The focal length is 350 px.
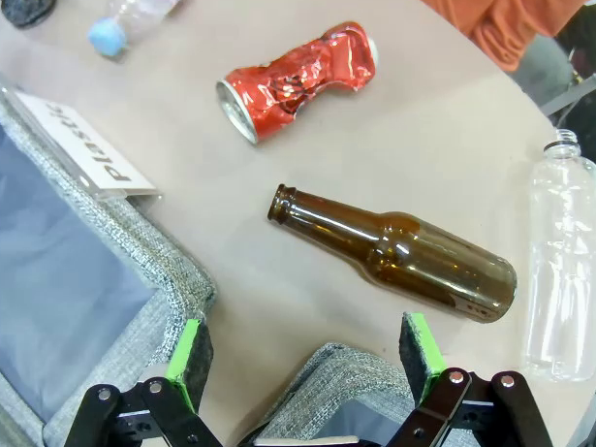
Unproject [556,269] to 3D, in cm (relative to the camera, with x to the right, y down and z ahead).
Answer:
(26.7, 4.5, 29.0)

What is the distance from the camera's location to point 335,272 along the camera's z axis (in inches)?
10.11

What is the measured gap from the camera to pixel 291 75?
231 mm

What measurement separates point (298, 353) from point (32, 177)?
0.253 meters

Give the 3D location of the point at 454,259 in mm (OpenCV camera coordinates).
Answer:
(106, 24, 219)

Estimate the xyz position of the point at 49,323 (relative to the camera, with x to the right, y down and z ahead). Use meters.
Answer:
(-0.188, 0.074, 0.211)

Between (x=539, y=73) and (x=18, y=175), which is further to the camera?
(x=539, y=73)

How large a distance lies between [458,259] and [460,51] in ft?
0.767

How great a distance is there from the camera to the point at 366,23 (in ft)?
0.980

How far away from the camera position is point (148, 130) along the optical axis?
252mm

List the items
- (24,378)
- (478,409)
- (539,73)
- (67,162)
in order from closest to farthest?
(478,409), (67,162), (24,378), (539,73)

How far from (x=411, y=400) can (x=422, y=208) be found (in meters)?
0.154

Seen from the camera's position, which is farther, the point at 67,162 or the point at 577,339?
the point at 577,339

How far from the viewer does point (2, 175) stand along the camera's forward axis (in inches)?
8.67

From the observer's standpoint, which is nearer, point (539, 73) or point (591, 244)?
point (591, 244)

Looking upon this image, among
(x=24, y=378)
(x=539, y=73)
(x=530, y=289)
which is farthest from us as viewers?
(x=539, y=73)

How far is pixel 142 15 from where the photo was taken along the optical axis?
24.5 cm

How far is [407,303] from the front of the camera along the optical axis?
26.1 cm

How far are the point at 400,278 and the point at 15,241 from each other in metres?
0.294

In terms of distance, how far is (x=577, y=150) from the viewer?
31.0cm

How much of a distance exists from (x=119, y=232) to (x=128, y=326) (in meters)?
0.105

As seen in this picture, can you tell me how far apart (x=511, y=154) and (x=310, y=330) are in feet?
0.839

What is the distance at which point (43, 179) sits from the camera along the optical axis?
0.740ft
